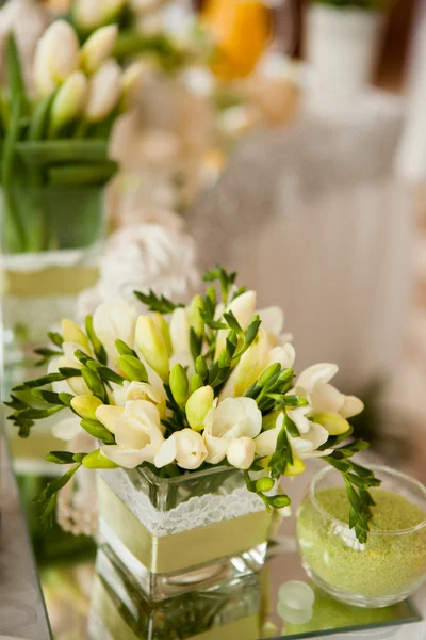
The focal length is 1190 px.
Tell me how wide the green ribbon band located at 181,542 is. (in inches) 1.0 inches
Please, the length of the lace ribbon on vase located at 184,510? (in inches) 3.7 inches
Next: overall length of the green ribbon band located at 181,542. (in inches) 3.9 inches
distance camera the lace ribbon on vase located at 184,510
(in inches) 27.7 inches
